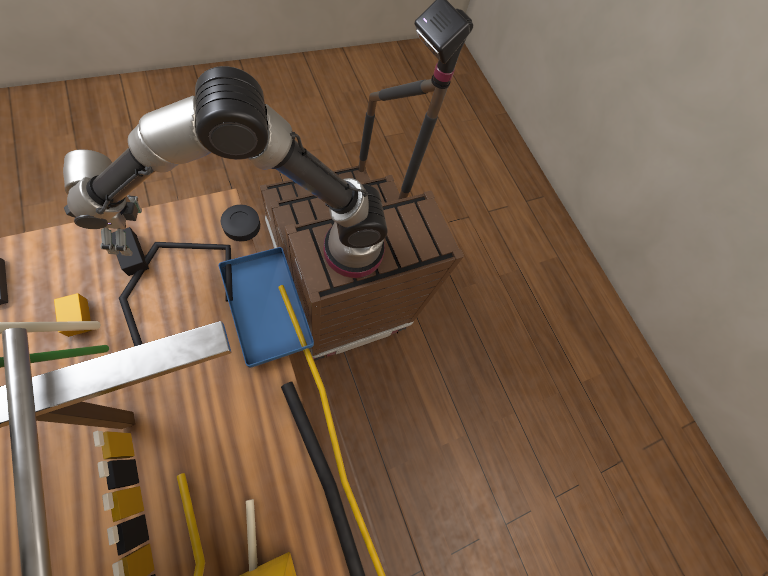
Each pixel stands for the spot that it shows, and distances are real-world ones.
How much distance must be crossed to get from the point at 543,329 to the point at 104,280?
6.530 ft

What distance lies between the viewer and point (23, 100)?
7.100ft

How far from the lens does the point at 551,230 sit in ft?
7.948

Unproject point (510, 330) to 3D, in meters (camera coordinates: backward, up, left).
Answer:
(-2.121, -0.230, -0.684)

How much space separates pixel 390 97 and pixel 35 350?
4.221 feet

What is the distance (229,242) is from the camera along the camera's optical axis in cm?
127.7

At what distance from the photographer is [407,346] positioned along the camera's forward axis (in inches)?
78.47

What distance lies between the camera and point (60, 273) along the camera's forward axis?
1154 millimetres

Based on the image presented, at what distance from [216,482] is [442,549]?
1.133 meters

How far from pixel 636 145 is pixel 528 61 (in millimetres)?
923

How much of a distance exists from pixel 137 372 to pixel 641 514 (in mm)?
2243

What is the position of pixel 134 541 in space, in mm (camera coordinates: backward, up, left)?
(-807, -522, 514)

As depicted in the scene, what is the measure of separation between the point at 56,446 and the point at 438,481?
1.415 m

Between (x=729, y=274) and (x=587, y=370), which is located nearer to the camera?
(x=729, y=274)

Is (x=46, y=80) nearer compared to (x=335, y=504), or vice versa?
(x=335, y=504)

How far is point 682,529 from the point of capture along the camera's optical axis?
1.874 metres

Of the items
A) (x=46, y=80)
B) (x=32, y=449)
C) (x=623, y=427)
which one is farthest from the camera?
(x=46, y=80)

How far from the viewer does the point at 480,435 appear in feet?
6.186

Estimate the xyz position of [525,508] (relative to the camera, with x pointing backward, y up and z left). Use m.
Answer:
(-1.795, -1.010, -0.648)

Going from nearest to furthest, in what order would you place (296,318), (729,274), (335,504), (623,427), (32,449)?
(32,449) < (335,504) < (296,318) < (729,274) < (623,427)

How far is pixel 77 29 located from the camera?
80.98 inches

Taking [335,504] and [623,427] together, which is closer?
[335,504]

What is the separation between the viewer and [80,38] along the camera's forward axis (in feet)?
6.885
